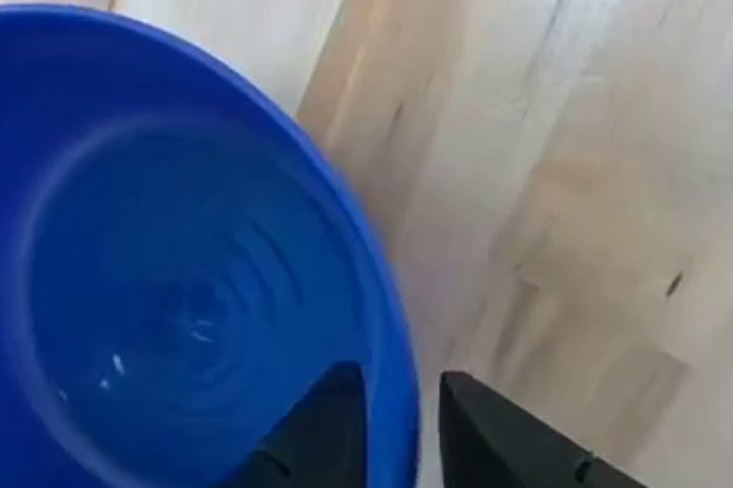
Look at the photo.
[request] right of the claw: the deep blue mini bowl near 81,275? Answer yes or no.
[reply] no
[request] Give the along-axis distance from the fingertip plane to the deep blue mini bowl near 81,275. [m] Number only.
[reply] 0.039
